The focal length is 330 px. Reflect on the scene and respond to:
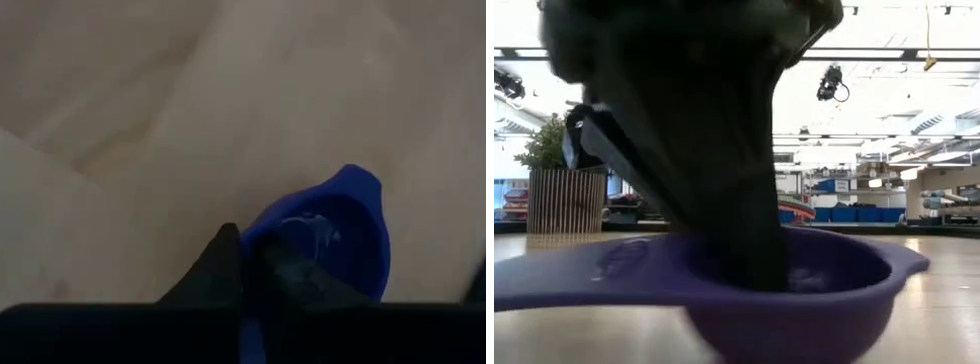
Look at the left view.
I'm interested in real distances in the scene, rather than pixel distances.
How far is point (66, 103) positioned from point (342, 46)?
10.4cm

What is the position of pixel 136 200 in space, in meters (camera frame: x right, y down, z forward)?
(-0.037, 0.006, 0.111)

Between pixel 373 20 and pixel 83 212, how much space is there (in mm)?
131

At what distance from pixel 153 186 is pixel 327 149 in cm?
6.7

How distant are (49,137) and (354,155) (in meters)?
0.11

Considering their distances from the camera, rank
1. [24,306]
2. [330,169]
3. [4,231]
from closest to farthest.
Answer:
[24,306] → [4,231] → [330,169]

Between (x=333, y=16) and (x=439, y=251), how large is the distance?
105 millimetres

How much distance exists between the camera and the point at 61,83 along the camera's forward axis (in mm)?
104

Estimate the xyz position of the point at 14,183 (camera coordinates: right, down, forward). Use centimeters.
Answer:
(-7.4, 0.0, 10.1)

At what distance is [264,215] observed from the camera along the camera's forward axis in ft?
0.38

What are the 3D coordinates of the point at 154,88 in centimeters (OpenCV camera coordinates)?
(-3.1, -3.2, 11.2)

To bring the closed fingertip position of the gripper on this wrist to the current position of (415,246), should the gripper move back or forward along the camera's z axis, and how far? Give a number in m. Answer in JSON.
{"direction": "forward", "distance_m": 0.030}

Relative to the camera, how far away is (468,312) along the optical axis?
37 mm

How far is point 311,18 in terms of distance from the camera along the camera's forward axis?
0.415ft

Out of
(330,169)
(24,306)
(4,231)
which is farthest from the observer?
(330,169)

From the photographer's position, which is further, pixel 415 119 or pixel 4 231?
pixel 415 119

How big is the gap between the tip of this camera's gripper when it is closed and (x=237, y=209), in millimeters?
15

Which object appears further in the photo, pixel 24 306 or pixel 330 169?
pixel 330 169

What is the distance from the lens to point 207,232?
117mm

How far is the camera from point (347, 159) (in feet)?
0.43

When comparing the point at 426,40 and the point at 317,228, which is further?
the point at 426,40

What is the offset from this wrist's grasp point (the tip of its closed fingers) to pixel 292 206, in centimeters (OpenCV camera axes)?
(1.4, -1.2, 0.2)

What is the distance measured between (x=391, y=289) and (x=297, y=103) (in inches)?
3.33

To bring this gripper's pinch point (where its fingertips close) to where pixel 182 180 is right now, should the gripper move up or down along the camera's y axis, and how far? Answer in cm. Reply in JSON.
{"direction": "up", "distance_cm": 2.1}

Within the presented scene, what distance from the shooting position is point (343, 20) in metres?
0.13

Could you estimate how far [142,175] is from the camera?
111 mm

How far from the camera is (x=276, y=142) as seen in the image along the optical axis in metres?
0.12
